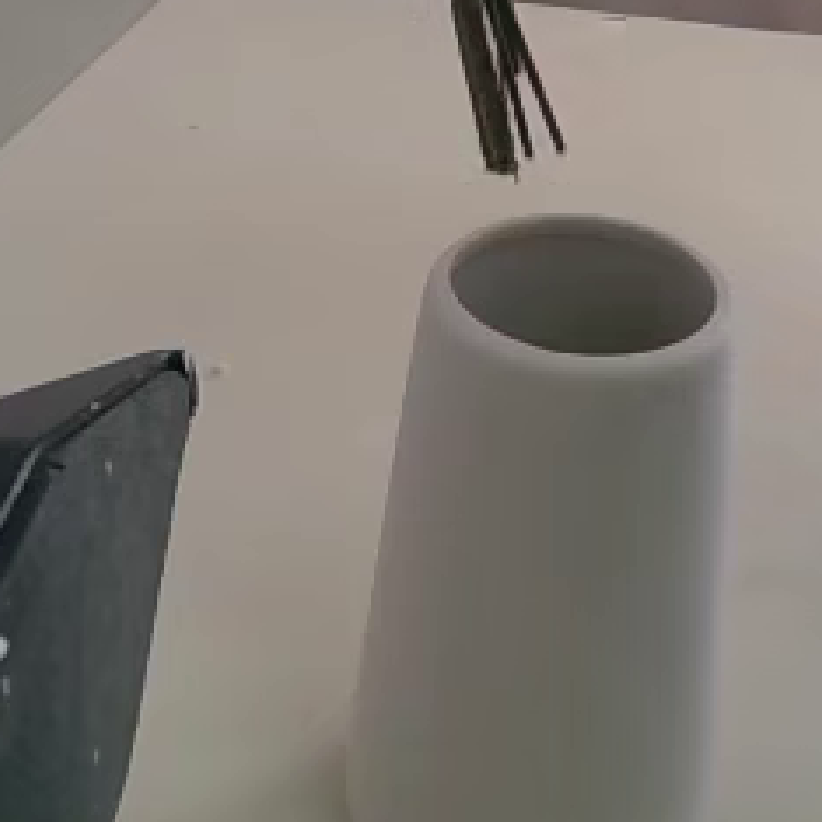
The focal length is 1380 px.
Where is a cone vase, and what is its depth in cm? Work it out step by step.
Pixel: (543, 575)
Endpoints: (379, 558), (716, 600)
Apparent size = sqrt((716 - 379)^2 + (600 - 558)^2) = 340 px
True size: about 6.6 cm
Distance = focal length * true size / apparent size = 1380 * 6.6 / 340 = 26.8 cm
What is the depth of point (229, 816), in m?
0.311
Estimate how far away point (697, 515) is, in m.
0.254
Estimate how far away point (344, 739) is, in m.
0.330
